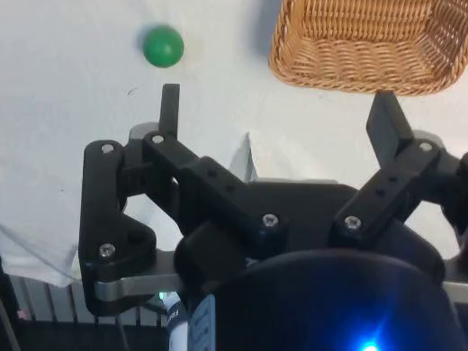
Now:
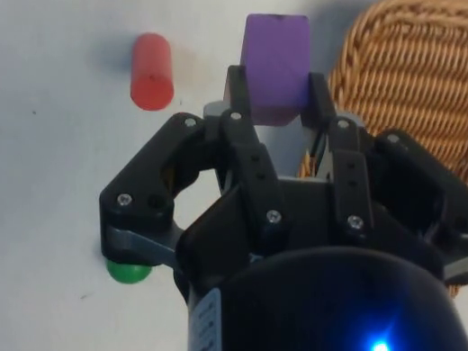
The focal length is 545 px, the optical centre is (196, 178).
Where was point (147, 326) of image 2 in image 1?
[186, 123]
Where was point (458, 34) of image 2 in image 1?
out of view
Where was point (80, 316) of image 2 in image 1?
[129, 111]
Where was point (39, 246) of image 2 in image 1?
[87, 37]
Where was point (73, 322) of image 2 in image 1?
[123, 118]
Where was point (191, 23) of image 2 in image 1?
out of view
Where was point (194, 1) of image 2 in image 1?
out of view
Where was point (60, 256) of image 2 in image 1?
[106, 48]
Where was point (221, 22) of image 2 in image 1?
out of view
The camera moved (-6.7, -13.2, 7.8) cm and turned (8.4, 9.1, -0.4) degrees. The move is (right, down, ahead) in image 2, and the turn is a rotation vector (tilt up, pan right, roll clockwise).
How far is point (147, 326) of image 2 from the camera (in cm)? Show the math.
In image 1: (186, 123)
Lens distortion: small
With the camera's turn undone = (186, 123) rotated by (-8.4, -9.1, 0.4) degrees = (99, 203)
Shift in y = 203 − 326 = -123 px
Pixels from centre = 203 − 178 = 25 px
Depth = (focal length × move down − pixels from centre × move ahead) / shift = (545 × (-13.2) − 25 × 7.8) / (-123) = (-7194 − 195) / (-123) = -7389 / (-123) = 60.1 cm
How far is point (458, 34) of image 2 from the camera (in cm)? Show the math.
In image 1: out of view, so can't triangulate
Estimated depth ≈ 40.3 cm
